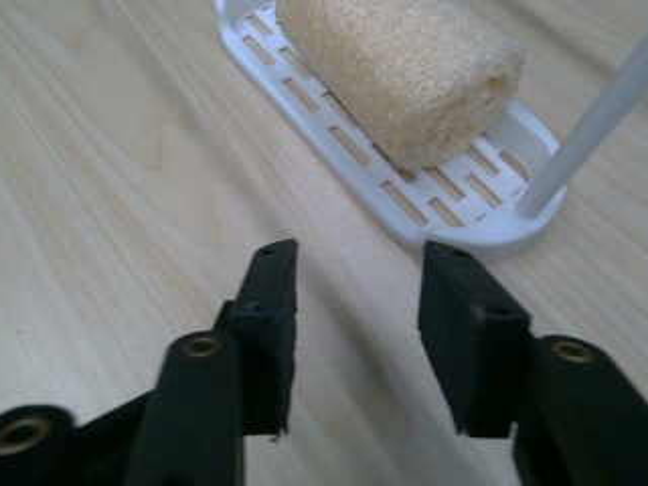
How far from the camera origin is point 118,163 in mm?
166

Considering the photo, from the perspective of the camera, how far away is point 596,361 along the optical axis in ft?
0.220

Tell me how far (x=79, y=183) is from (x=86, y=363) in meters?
0.068

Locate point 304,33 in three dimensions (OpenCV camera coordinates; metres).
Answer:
(-0.007, -0.073, 0.154)

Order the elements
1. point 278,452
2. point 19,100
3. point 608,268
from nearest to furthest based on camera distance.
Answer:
point 278,452
point 608,268
point 19,100

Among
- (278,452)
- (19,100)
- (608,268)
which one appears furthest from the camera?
(19,100)

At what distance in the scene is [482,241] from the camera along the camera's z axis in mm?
138

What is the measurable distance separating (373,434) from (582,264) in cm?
9.3

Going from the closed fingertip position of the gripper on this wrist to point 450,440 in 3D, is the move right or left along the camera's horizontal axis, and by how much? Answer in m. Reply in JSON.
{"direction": "right", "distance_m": 0.030}

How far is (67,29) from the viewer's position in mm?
196

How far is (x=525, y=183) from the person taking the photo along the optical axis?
164mm

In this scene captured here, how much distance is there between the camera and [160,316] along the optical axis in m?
0.141

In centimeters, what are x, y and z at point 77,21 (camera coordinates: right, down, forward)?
(-11.3, -10.2, 19.9)

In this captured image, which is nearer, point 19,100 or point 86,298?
point 86,298

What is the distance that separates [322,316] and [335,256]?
0.072ft

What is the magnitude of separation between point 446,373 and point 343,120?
117 mm

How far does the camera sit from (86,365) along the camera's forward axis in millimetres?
134

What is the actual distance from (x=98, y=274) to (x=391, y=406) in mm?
105

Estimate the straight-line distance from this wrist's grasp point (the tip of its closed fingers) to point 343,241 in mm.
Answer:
43

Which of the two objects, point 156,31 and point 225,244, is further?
point 156,31

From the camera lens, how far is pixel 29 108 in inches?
6.95

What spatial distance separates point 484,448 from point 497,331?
2.85 inches

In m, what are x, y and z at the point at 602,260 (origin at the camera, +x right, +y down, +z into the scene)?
(0.097, 0.006, 0.154)

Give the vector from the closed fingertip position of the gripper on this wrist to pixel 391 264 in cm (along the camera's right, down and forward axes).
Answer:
(1.7, -0.1, 3.9)

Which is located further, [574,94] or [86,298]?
[574,94]

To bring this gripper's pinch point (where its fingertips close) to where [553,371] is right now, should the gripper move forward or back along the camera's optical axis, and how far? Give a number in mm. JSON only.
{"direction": "back", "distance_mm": 47}

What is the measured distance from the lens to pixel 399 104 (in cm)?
12.8
